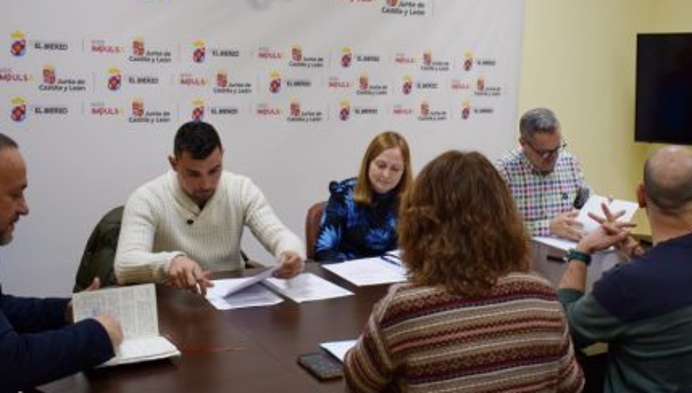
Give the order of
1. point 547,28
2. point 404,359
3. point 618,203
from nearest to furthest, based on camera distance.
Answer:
point 404,359
point 618,203
point 547,28

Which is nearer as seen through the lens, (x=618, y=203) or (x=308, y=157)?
(x=618, y=203)

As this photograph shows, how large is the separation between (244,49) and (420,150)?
1283 millimetres

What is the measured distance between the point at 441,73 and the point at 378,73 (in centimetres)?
45

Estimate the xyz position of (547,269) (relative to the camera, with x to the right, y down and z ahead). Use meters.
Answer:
(0.76, 0.28, 3.02)

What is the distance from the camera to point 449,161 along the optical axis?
183 centimetres

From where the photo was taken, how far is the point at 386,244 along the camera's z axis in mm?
3343

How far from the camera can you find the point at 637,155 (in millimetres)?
5818

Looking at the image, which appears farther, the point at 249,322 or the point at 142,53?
the point at 142,53

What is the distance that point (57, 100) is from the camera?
387 cm

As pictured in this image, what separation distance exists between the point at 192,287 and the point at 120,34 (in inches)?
73.6

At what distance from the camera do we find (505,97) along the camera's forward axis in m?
5.19

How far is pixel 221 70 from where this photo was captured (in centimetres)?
423

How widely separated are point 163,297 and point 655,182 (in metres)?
1.52

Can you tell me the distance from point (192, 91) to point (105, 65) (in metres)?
0.44

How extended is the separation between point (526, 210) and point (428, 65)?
1.36 m

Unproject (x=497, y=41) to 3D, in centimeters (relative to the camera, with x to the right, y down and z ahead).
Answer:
(96, -99, 510)

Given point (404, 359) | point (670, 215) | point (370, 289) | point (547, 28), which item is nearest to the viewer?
point (404, 359)

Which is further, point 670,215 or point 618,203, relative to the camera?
point 618,203

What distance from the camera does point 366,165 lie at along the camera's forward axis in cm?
337

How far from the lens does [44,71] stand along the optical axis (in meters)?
3.82

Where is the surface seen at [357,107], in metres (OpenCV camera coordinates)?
(0.07, -0.52, 4.67)

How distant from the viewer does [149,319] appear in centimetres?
213
